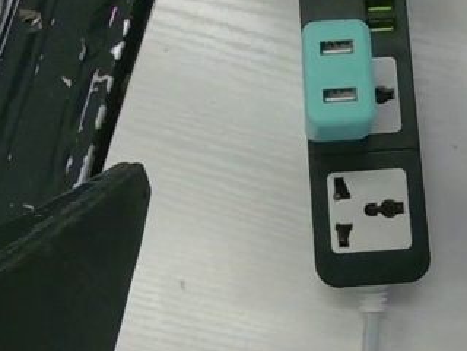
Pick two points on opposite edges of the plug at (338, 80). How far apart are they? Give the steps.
Actual span ≈ 2.6 cm
Edge pixels: (304, 82), (374, 78)
Span in pixels = √((374 - 304)² + (82 - 78)²) = 70 px
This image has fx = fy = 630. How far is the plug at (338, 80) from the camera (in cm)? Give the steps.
Depth = focal length × actual span / span in pixels = 630 × 2.6 / 70 = 23.4 cm
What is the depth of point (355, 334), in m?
0.286
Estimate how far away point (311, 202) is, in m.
0.298
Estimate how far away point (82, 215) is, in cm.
11.2
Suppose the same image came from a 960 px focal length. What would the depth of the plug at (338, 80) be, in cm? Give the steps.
Depth = focal length × actual span / span in pixels = 960 × 2.6 / 70 = 35.7 cm
